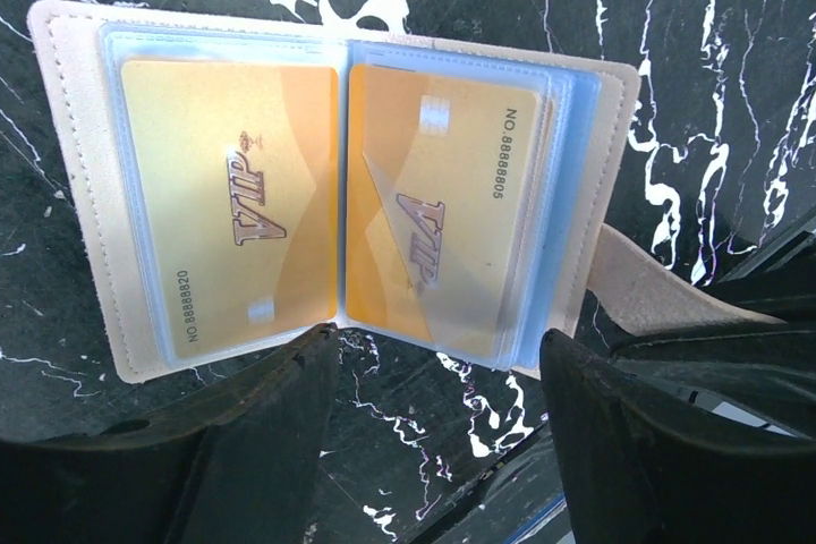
Between the card holder located at (351,178) and the gold credit card located at (235,129), the object deeper in the scene is the card holder.
A ruler laid along the gold credit card located at (235,129) would read about 3 inches.
The gold credit card located at (235,129) has a width of 2 inches.
